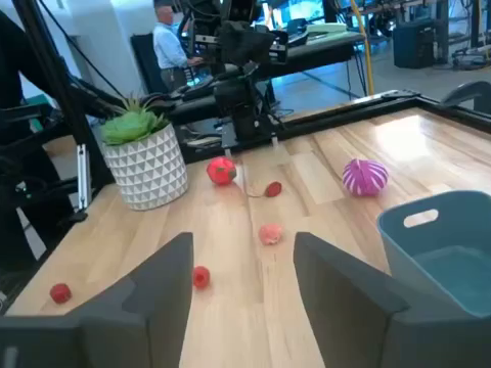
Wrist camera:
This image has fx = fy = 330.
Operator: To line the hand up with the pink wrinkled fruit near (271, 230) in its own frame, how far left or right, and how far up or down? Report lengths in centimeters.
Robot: Right 5.5 cm, down 13.8 cm.
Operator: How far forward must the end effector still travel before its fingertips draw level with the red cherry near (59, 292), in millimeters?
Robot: 243 mm.
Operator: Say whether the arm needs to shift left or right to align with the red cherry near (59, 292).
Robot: Left.
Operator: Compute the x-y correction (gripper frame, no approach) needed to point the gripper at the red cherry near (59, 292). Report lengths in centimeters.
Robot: Left 20.8 cm, down 21.4 cm.
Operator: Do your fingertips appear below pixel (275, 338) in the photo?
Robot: No.
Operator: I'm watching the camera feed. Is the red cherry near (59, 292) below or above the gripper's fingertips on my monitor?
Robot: Below.
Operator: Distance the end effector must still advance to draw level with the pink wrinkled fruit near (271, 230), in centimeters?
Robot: 26.7 cm.
